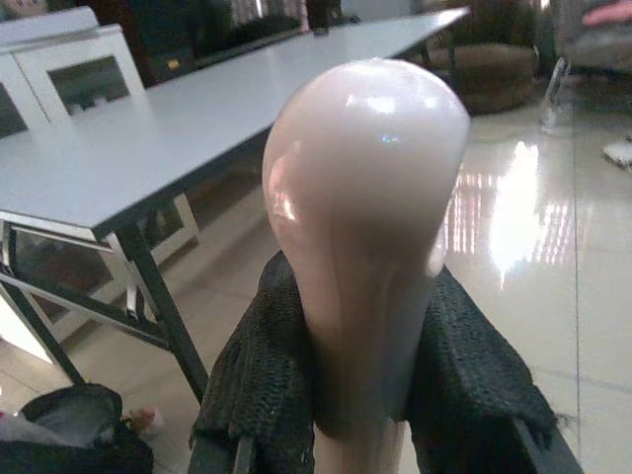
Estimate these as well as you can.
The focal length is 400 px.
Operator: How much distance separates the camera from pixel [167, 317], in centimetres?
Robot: 50.9 cm
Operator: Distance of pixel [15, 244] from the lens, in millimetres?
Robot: 793 mm
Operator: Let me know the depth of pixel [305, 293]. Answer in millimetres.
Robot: 62 mm
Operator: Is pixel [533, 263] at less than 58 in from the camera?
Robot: Yes
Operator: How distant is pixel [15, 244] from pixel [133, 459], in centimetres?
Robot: 48.4 cm
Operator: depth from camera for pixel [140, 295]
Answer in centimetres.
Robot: 58.0 cm
